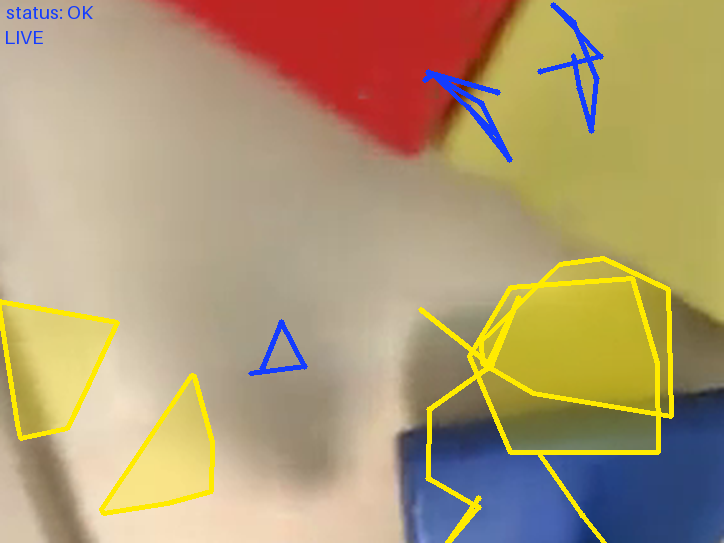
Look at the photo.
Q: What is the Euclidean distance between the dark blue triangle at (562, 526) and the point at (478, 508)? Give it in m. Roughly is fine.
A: approximately 0.01 m
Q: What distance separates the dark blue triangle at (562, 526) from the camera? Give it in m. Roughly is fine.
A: approximately 0.12 m
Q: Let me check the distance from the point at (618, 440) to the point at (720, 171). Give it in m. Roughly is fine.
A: approximately 0.03 m
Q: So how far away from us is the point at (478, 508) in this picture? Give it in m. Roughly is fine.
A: approximately 0.12 m
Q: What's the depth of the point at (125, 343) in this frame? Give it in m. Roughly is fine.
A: approximately 0.12 m
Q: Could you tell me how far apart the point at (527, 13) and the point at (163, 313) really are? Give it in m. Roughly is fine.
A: approximately 0.05 m
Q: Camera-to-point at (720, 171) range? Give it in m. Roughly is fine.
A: approximately 0.12 m
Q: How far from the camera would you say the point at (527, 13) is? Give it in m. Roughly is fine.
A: approximately 0.11 m
